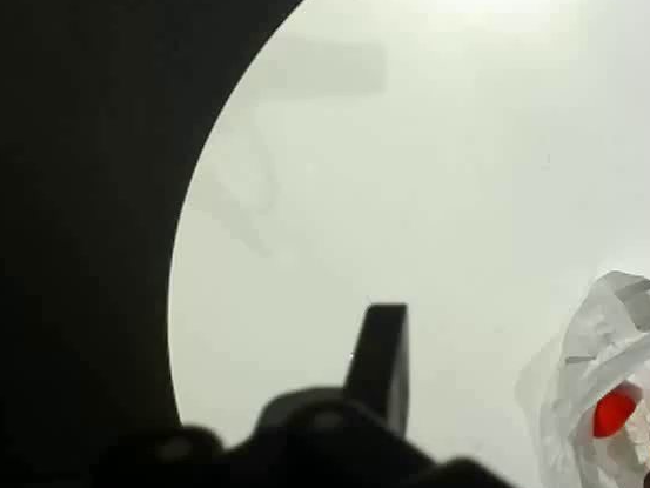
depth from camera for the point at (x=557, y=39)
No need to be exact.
58 cm.
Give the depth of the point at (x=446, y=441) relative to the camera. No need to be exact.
77 cm.
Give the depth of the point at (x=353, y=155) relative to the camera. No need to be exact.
68 cm.
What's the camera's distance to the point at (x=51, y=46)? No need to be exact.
174 cm.
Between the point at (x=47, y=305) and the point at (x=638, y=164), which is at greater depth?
The point at (x=47, y=305).
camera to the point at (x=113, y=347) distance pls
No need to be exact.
206 cm.
